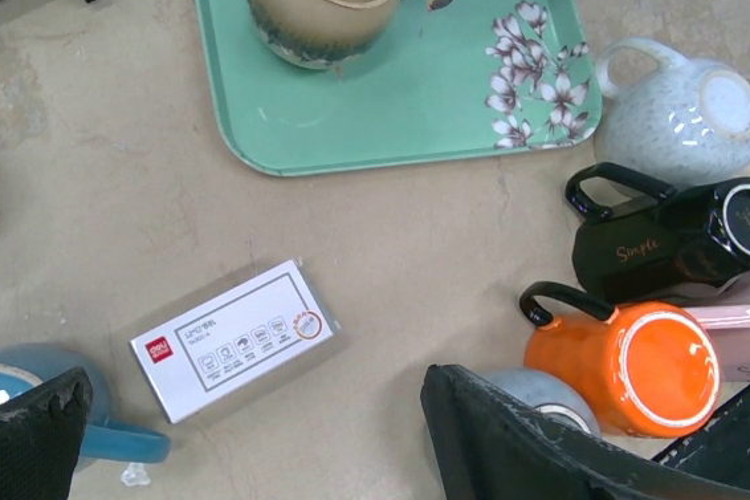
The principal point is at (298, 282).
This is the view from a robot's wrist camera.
Tell me the x, y, z offset in centimetres from the gripper's fingertips to the speckled white mug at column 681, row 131, along camera axes x right, y down, z forward.
27.0, -12.8, 23.8
